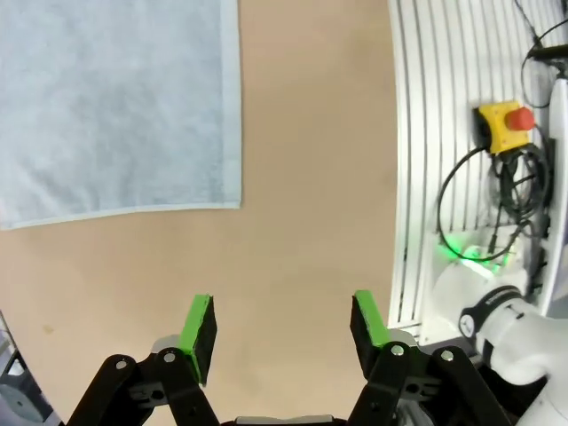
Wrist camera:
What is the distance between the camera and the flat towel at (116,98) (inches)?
11.6
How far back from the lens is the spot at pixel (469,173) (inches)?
19.4
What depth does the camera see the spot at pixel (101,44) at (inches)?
10.8
